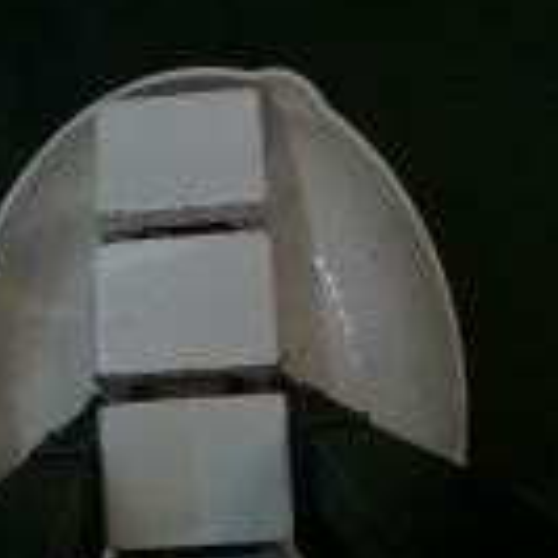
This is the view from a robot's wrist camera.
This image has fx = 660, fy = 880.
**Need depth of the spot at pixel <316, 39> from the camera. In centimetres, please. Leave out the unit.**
19.8

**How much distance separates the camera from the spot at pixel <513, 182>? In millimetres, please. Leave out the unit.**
199

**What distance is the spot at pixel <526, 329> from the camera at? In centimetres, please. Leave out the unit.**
19.6

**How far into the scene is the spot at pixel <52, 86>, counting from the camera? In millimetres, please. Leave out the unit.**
188

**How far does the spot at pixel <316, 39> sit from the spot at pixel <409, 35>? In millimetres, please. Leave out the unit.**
27

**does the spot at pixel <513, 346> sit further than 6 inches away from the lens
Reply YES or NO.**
YES.

